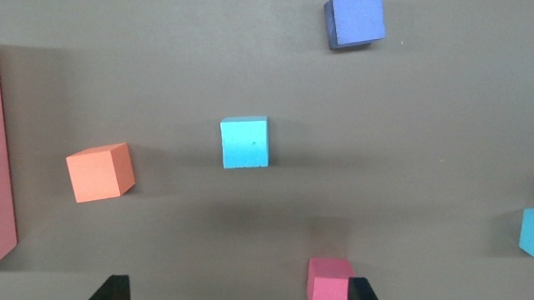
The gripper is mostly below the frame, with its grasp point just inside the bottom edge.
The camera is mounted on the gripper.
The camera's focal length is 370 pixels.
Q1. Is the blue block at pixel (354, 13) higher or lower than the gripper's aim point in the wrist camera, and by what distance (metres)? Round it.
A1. up by 0.20

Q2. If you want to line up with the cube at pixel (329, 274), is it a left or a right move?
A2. right

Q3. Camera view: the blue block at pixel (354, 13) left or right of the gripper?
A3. right

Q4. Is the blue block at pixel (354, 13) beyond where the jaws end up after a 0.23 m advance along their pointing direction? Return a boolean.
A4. True

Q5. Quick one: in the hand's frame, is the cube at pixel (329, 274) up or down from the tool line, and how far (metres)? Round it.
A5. down by 0.15

